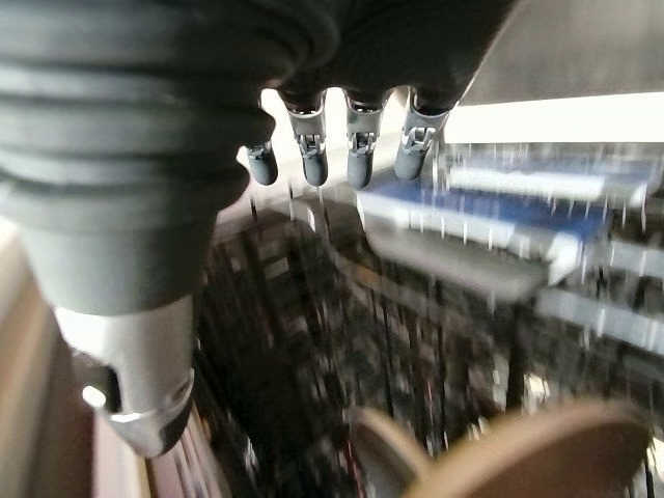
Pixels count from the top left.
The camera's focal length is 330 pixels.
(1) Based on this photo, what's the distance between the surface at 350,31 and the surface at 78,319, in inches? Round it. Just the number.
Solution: 3
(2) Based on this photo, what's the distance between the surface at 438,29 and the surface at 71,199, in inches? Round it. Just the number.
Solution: 3
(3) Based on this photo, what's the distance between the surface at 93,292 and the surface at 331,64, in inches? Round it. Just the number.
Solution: 3
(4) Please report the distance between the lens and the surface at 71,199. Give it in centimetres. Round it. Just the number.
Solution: 5
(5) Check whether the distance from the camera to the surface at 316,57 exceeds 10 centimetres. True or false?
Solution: False
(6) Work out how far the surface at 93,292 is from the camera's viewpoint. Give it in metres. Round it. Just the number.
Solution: 0.06
